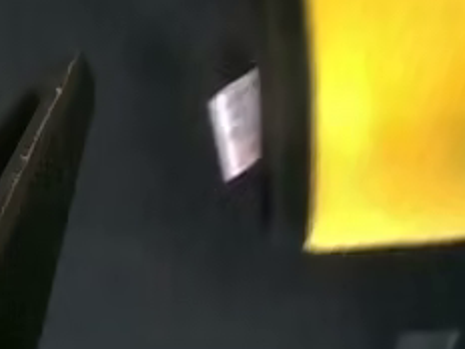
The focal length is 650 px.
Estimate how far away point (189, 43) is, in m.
0.164
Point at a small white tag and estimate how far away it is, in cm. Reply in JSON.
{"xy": [235, 103], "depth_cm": 17.0}
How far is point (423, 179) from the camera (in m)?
0.173
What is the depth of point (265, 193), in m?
0.179
